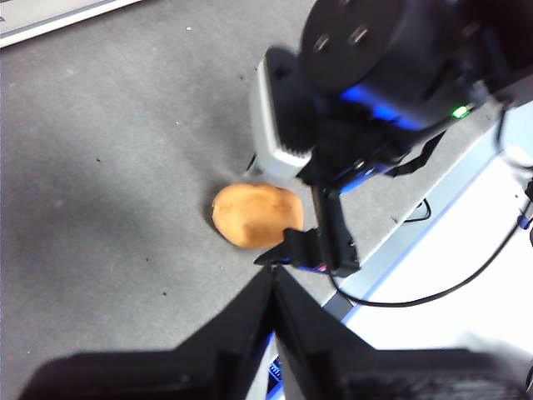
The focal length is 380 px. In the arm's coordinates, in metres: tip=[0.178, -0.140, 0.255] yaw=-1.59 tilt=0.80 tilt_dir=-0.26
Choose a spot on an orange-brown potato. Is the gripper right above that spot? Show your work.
Orange-brown potato: pixel (252, 214)
Going straight down, the gripper lands at: (208, 341)
Gap right in the picture ≈ 0.033 m
Gap up in the picture ≈ 0.115 m
Picture right, in the arm's axes = (cos(yaw), sin(yaw)) = (cos(-1.59), sin(-1.59)) = (-0.019, -1.000)
Picture up, in the arm's axes = (-sin(yaw), cos(yaw)) = (1.000, -0.019)
Move = gap right · picture right + gap up · picture up = 0.033 · (-0.019, -1.000) + 0.115 · (1.000, -0.019) = (0.114, -0.035) m
New position = tip + move = (0.178, -0.140) + (0.114, -0.035) = (0.292, -0.175) m
Length of the move = √(0.114² + (-0.035)²) = 0.119 m
Lined up (within 0.02 m)? 0.119 ≥ 0.02, so no
